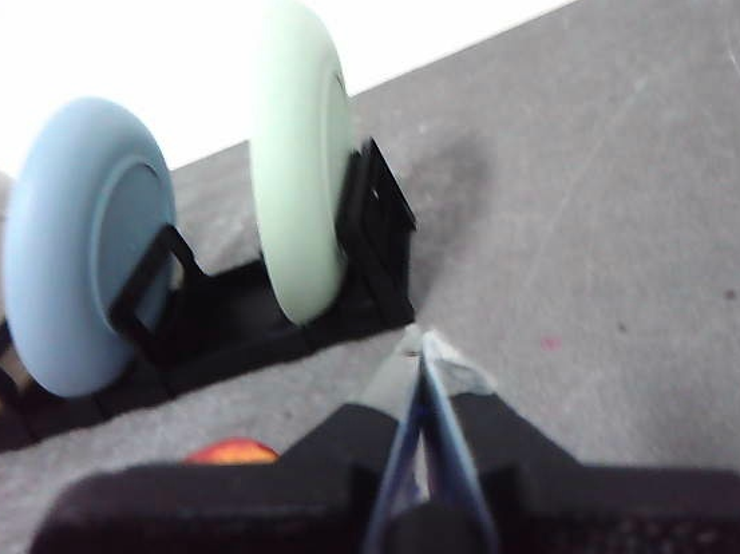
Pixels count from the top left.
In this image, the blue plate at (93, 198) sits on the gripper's left.
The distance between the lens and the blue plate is 35.6 centimeters.
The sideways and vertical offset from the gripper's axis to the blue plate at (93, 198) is 19.3 centimeters to the left and 3.8 centimeters down.
